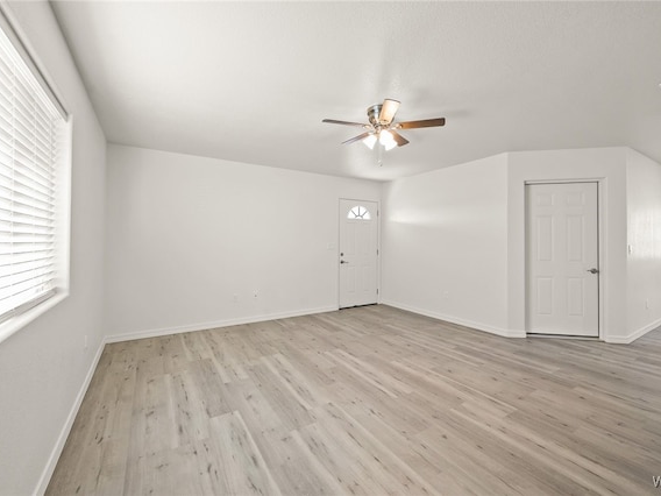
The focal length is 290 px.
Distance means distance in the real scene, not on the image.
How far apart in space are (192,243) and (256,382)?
8.26 feet

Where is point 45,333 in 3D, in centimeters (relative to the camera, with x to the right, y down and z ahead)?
(-157, 48, 171)

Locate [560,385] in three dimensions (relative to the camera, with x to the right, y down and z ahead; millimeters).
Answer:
(2129, 1273, 2569)

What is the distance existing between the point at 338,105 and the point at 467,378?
9.44 feet

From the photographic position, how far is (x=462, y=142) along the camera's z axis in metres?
3.62

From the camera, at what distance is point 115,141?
155 inches

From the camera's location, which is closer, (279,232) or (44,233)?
(44,233)

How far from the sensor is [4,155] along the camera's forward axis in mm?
1403

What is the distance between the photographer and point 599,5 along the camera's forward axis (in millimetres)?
1495

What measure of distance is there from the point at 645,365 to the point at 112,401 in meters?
5.23

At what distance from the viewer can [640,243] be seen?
12.8 feet

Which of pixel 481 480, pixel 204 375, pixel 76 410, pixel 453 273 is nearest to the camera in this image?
pixel 481 480

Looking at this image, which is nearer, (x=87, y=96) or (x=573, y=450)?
(x=573, y=450)

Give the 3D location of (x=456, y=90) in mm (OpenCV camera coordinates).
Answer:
(1061, -1317, 2370)

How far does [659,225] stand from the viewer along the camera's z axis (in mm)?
4384

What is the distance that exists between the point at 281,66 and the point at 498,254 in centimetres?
370

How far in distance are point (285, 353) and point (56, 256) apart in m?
2.26

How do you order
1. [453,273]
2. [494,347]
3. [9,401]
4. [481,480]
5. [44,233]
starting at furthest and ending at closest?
[453,273] > [494,347] > [44,233] > [481,480] > [9,401]

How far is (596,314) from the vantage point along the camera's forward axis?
3761mm

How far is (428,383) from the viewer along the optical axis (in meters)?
2.67

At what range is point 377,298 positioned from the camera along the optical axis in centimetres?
623

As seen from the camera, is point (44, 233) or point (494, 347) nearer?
point (44, 233)

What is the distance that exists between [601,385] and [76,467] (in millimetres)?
4048
